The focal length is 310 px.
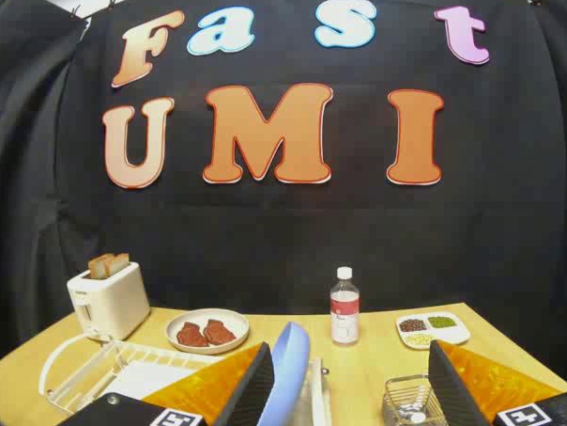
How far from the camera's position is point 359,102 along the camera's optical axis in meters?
0.74

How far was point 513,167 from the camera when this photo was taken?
2.241 feet

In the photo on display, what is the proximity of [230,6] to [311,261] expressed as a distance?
93.5 centimetres

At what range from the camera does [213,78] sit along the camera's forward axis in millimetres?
783

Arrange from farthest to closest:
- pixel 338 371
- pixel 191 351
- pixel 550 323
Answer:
1. pixel 550 323
2. pixel 191 351
3. pixel 338 371

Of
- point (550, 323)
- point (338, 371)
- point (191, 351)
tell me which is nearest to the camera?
point (338, 371)

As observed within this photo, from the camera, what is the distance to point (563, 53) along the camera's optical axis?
1.742 ft

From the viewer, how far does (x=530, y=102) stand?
0.65m

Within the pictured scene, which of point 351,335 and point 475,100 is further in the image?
point 475,100

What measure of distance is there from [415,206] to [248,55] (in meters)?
0.67

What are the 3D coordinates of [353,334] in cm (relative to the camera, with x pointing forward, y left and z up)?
(55.5, -13.0, -27.7)

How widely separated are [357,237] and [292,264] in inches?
7.52

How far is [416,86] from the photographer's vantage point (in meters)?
0.71

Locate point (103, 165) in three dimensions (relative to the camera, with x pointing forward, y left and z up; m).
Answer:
(0.854, 0.587, 0.174)

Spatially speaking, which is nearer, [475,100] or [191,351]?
[191,351]

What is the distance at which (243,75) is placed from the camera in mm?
771

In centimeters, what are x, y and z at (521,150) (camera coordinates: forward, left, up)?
(67.4, -67.0, 21.7)

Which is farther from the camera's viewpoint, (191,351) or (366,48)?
(366,48)

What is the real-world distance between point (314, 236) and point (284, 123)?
13.60 inches

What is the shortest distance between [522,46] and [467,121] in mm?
421

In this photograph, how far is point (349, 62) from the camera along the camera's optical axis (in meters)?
0.73

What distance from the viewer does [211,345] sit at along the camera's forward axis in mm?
579

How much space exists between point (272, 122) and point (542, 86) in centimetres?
85.3
